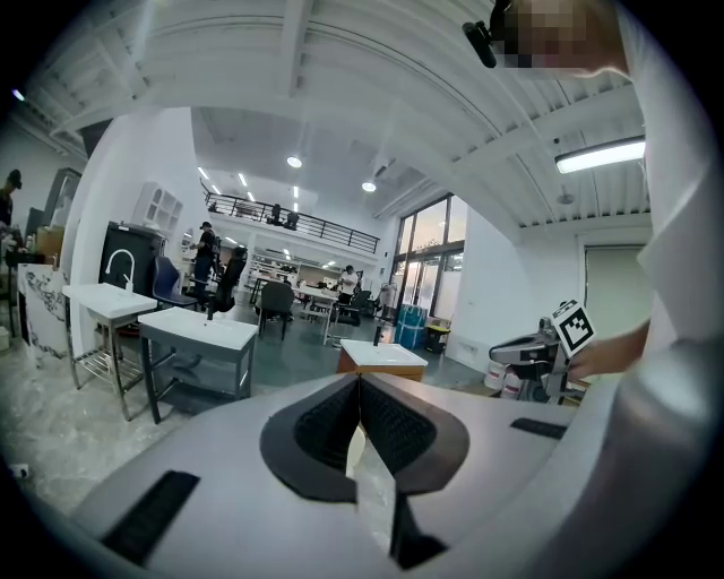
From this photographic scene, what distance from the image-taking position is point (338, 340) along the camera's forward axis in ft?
9.426

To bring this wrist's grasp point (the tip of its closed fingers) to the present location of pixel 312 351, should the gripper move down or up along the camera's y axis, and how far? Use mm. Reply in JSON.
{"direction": "down", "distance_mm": 754}

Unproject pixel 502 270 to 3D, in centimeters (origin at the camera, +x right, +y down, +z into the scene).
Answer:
(264.5, -36.0, 259.5)

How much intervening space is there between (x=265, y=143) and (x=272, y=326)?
609.4 centimetres

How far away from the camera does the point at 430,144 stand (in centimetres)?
140.8

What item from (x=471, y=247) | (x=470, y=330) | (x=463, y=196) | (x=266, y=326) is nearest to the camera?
(x=463, y=196)

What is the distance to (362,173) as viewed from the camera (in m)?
5.458

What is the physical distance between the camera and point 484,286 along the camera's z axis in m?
2.899

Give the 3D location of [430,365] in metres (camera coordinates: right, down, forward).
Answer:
(1.191, 1.266, 2.601)

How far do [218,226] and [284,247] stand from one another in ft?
8.651

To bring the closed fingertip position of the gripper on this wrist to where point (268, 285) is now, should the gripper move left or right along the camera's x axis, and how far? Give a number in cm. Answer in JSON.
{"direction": "left", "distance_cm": 114.2}

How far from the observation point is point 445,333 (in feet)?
10.864

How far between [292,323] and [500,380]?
373.8cm

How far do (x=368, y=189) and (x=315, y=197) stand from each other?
2.278 meters

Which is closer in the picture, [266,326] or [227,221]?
[266,326]

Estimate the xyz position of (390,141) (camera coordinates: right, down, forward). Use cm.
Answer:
(30.3, -142.1, 131.5)

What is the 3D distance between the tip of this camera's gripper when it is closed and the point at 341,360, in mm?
1330

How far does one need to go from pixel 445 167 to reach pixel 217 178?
8.021m

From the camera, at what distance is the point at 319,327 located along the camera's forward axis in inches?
137.25

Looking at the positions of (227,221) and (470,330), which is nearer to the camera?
(470,330)

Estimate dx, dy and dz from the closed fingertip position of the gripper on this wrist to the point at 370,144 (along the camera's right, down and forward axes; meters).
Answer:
(0.104, -1.501, 1.272)

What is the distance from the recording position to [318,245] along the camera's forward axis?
21.016 ft

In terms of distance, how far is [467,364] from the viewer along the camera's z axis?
2797 mm

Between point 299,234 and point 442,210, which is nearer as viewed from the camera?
point 442,210

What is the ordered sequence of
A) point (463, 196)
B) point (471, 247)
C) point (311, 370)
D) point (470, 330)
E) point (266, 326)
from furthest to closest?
point (471, 247), point (470, 330), point (266, 326), point (463, 196), point (311, 370)

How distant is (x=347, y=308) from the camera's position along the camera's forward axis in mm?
2657

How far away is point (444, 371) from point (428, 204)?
5405mm
